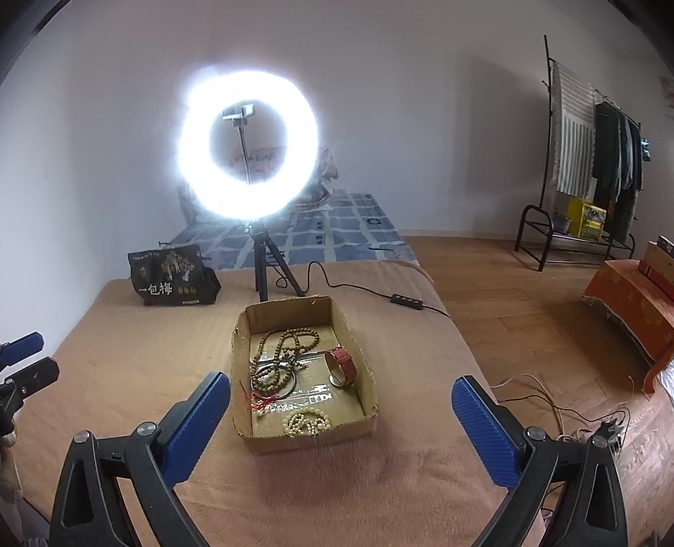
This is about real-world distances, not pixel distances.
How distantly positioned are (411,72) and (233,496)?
2.01 meters

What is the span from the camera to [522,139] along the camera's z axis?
4.857 feet

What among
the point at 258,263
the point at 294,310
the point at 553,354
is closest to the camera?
the point at 294,310

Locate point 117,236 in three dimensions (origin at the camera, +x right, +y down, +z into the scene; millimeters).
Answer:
(-778, -150, 711)

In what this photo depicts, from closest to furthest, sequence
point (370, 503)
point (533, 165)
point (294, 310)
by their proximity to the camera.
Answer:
point (370, 503) < point (294, 310) < point (533, 165)

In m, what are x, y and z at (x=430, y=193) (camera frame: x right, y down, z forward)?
(0.645, -0.566, 1.731)

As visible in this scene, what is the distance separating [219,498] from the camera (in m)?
0.21

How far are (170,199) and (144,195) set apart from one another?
21.2 centimetres

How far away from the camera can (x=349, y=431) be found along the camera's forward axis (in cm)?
26.9

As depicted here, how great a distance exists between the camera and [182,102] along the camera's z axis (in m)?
1.02

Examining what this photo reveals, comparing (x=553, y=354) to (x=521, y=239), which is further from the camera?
(x=521, y=239)

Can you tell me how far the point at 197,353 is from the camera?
17.12 inches

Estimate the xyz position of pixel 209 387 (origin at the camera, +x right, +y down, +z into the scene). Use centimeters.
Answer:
(-5.1, 4.4, 9.0)

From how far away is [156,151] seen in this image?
0.90 meters

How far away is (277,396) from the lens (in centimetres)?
35.3

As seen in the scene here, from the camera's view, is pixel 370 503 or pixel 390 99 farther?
pixel 390 99

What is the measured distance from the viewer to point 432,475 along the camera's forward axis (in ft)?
0.78

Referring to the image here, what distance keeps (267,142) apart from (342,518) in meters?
1.72

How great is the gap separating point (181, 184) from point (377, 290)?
1.13 metres

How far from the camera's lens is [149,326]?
50.0cm

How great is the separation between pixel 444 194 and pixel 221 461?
1908 millimetres

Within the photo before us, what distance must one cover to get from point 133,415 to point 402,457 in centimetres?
41.5

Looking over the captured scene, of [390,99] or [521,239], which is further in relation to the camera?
[521,239]
